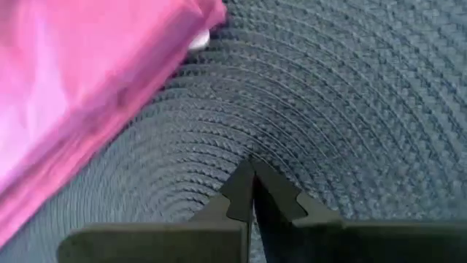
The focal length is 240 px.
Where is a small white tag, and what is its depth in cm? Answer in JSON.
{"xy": [200, 42], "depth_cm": 11.0}
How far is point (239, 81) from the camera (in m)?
0.108
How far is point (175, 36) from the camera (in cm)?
10.9
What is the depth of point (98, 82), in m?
0.120
